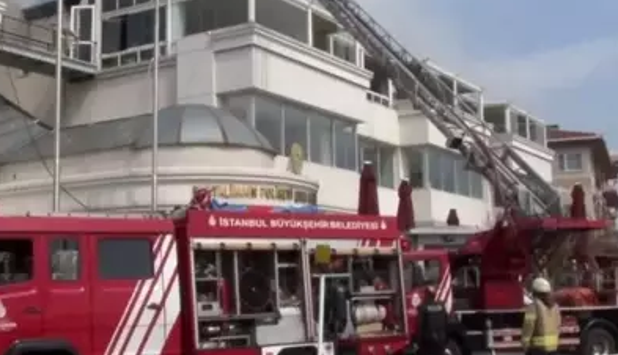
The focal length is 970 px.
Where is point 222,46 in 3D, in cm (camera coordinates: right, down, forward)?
(-258, -392, 2889)

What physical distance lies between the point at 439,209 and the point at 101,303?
27.8 meters

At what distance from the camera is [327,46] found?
36903 millimetres

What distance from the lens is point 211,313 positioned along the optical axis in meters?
12.9

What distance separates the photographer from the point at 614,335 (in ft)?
65.8

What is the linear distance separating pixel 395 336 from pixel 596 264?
7726 mm

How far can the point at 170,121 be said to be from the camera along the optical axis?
25784mm

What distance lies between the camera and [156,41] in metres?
26.5

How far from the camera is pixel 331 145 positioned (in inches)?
1260

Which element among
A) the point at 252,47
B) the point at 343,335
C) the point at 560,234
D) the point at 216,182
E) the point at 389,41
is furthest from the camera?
the point at 389,41

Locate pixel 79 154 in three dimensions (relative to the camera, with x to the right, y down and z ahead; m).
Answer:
(-6.43, -0.64, 26.88)

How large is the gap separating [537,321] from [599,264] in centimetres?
763

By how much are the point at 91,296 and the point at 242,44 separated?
57.4 ft

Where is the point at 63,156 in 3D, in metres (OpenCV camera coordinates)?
(-7.02, -0.61, 27.46)

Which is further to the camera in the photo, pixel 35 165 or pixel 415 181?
pixel 415 181

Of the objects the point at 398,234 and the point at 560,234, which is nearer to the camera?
the point at 398,234

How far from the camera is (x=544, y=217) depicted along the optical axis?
20.7m

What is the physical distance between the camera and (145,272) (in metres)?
12.3

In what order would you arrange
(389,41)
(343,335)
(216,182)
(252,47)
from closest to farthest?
(343,335), (216,182), (252,47), (389,41)

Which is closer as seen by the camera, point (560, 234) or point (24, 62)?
point (560, 234)

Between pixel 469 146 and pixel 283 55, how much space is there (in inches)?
259

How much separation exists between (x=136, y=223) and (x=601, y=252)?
13.3 m

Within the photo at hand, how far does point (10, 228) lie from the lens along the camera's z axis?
11.4 m
